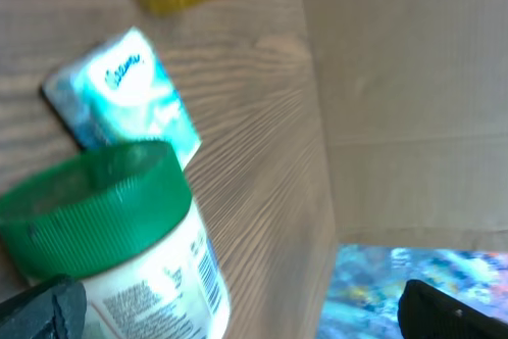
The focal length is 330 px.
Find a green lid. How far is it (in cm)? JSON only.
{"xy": [85, 215], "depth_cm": 9.9}
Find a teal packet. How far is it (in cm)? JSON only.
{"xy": [111, 94], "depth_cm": 14.3}
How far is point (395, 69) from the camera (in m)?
0.545
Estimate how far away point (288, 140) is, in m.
0.439
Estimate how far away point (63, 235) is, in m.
0.100
